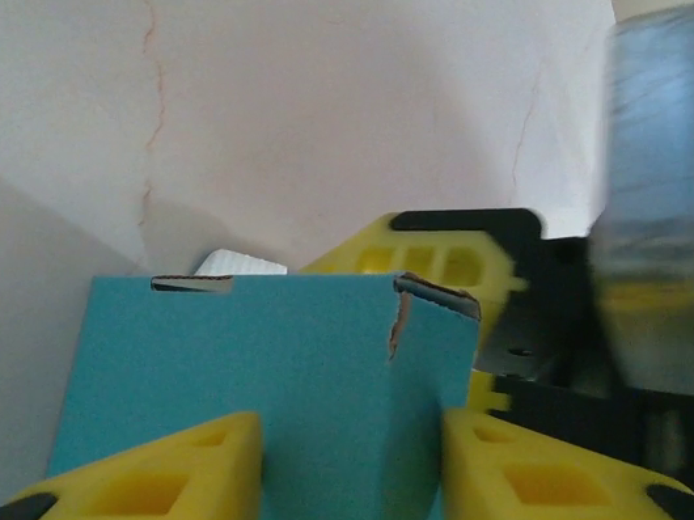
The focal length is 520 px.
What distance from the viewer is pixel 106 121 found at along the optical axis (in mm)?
174

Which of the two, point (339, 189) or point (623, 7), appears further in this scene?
point (623, 7)

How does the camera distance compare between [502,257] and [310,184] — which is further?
[310,184]

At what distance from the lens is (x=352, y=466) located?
0.085 m

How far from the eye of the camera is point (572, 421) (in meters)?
0.101

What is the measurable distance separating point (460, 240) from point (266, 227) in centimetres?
10.9

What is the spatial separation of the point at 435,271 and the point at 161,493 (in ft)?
0.273

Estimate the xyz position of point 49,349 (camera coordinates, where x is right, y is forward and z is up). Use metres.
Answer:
(-0.095, 0.162, -0.028)

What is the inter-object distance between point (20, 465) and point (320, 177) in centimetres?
15.8

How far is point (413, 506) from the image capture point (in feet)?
0.293

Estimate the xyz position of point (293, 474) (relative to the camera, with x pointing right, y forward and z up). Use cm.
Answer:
(-0.9, 9.1, -3.8)

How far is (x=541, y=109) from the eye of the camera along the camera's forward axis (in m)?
0.393

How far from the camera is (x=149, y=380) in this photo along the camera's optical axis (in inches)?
5.08

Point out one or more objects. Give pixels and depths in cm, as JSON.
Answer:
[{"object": "box", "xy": [248, 364], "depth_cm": 10.5}]

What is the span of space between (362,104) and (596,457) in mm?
217

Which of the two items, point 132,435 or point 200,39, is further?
point 200,39

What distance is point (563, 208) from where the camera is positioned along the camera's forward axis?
1.365 feet

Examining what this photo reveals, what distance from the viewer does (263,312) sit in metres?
0.105
